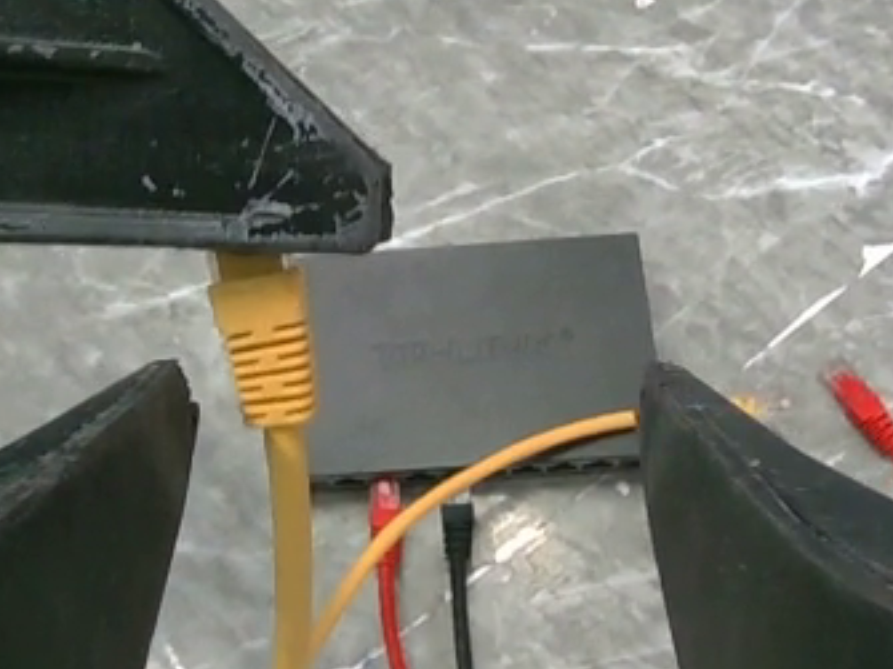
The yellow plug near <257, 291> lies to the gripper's left.
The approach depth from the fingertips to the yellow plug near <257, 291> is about 1.0cm.
